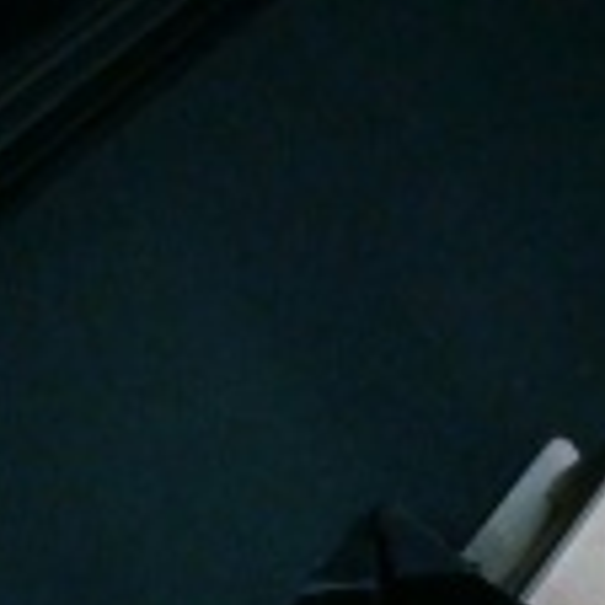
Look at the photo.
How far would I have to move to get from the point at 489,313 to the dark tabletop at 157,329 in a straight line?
Roughly 0.109 metres

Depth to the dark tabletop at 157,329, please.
Roughly 0.254 metres

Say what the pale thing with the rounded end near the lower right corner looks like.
a flat, light grey strip

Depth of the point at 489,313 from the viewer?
Roughly 0.280 metres

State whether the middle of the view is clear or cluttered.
The middle of the view is clear.

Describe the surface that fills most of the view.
a dark blue-green surface

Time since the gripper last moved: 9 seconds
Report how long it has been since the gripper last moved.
9 seconds

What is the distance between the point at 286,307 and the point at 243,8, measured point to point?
Roughly 0.082 metres

